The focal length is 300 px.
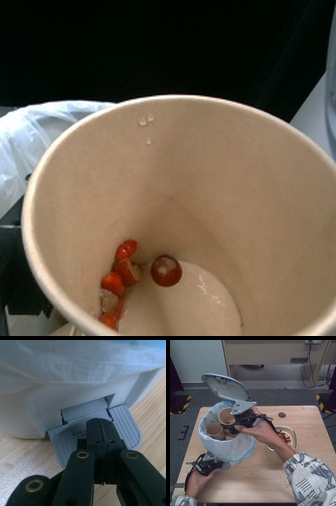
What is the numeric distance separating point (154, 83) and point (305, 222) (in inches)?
54.80

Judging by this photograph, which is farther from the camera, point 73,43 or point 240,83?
point 240,83

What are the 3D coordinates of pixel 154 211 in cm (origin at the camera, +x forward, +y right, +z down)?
(13.2, -0.6, 1.9)

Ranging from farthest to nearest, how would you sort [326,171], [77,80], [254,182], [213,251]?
1. [77,80]
2. [213,251]
3. [254,182]
4. [326,171]

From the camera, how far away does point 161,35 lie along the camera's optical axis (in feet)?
4.124

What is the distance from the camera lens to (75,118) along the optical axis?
0.628 feet

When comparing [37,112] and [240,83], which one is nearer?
[37,112]

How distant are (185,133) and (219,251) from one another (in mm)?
61

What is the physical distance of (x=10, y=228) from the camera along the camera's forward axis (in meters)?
0.069

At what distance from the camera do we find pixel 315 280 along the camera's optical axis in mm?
76

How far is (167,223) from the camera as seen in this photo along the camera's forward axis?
0.139 metres

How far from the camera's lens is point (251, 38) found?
131.8 centimetres

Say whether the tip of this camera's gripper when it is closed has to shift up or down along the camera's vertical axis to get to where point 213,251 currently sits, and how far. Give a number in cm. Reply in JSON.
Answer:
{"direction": "down", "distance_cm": 2.9}

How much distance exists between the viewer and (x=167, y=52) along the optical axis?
1.311 metres

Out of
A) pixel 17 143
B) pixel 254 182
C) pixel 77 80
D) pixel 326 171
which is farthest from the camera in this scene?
pixel 77 80

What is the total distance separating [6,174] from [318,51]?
1.437m

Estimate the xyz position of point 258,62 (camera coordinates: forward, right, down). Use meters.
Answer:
(1.413, 0.409, -0.483)

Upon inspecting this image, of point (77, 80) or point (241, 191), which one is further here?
point (77, 80)

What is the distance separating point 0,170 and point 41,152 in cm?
3.3

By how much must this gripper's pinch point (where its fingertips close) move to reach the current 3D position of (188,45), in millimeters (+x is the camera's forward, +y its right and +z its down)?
(1189, 83, -531)

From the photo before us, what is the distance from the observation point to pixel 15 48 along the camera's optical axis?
121.1 centimetres

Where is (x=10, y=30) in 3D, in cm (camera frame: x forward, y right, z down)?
(116.8, -62.9, -55.1)

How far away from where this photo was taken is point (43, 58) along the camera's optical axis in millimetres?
1254

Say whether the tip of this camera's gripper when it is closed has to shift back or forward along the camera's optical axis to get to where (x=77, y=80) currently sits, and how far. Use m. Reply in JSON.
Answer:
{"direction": "forward", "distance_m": 1.227}

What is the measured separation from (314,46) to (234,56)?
320 mm

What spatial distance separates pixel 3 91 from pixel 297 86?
132.3 centimetres

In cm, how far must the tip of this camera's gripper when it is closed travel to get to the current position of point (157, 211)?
2.4
